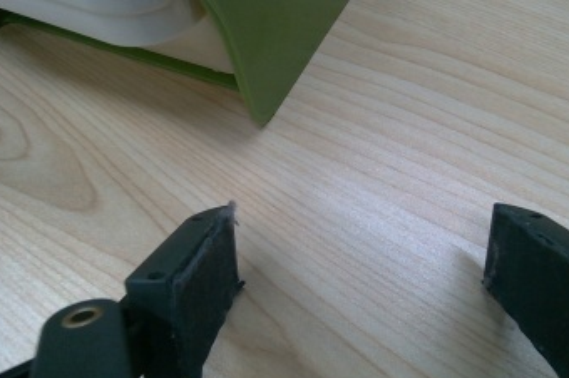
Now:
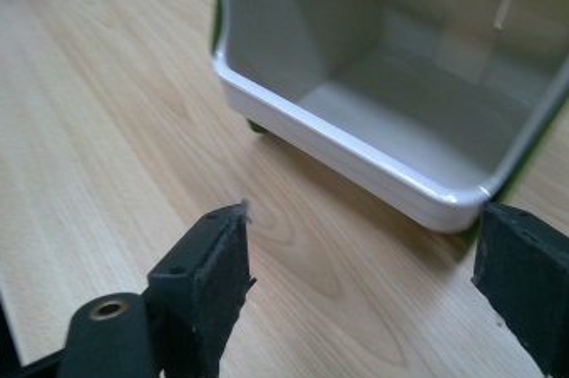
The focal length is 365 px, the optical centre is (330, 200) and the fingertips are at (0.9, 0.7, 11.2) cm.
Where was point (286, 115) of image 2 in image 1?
out of view
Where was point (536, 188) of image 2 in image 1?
[357, 24]
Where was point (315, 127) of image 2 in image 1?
out of view
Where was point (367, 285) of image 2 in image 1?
[134, 182]
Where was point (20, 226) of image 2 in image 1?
out of view
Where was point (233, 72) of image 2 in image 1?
out of view
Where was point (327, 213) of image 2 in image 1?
[80, 109]
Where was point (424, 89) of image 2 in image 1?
out of view
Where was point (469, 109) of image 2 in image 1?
out of view
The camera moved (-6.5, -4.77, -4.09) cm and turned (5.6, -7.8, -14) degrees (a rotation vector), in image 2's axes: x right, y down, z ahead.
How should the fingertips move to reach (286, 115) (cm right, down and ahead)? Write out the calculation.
Match in image 1: out of view, so can't triangulate
Depth by eye ≈ 15.0 cm
Right of the camera = (x − centre x) × depth ÷ focal length = (286 − 330) × 15.0 ÷ 365 = -1.8 cm
Down from the camera = (y − centre y) × depth ÷ focal length = (115 − 200) × 15.0 ÷ 365 = -3.5 cm
From the fingertips = (right, down, depth) − fingertips = (-1.8, -3.5, 15.0) − (0.9, 0.7, 11.2) = (-2.7, -4.2, 3.8) cm
Between the fingers? no
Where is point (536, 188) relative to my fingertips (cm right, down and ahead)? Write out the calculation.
Match in image 1: (357, 24)
Lens distortion: small
With the camera's turn undone = (357, 24) rotated by (-5.6, 7.8, 14) degrees = (443, 79)
Disparity in y = 79 − 188 = -109 px
Pixels from centre = 79 − 200 = -121 px
Depth = (focal length × move down − pixels from centre × move ahead) ÷ disparity = (365 × (-4.77) − (-121) × (-4.09)) ÷ (-109) = (-1741.05 − 494.89) ÷ (-109) = -2235.94 ÷ (-109) = 20.5 cm
Right of the camera = (x − centre x) × depth ÷ focal length = (536 − 330) × 20.5 ÷ 365 = 11.6 cm
Down from the camera = (y − centre y) × depth ÷ focal length = (188 − 200) × 20.5 ÷ 365 = -0.7 cm
From the fingertips = (right, down, depth) − fingertips = (11.6, -0.7, 20.5) − (0.9, 0.7, 11.2) = (10.7, -1.4, 9.3) cm
Between the fingers? no
